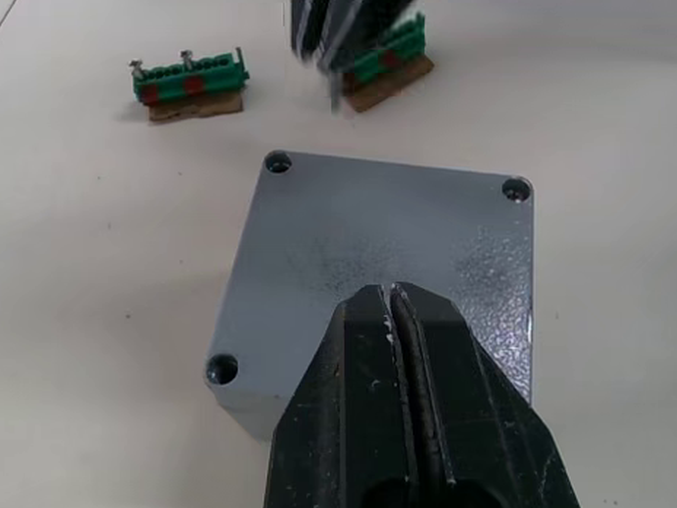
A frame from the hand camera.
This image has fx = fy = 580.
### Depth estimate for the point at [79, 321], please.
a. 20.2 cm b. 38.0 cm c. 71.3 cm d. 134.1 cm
a

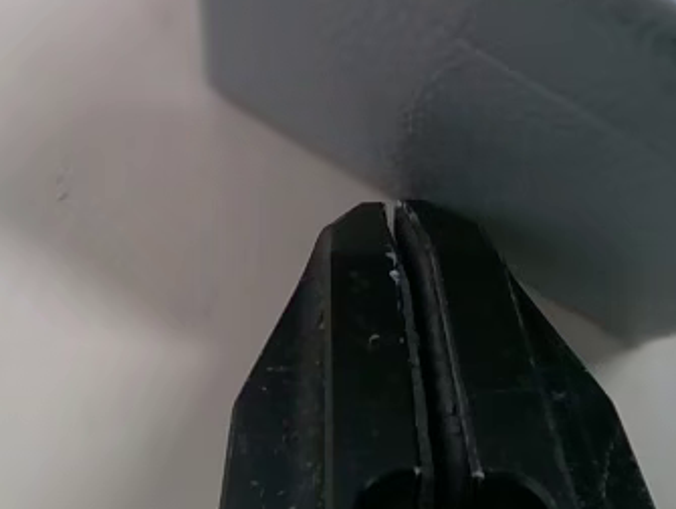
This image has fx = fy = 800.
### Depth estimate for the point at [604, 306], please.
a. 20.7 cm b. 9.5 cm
b

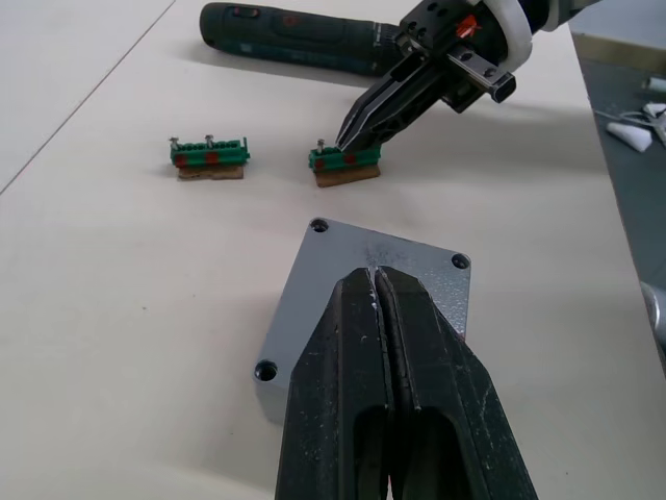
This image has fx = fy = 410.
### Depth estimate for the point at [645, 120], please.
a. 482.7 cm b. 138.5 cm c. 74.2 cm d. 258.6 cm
b

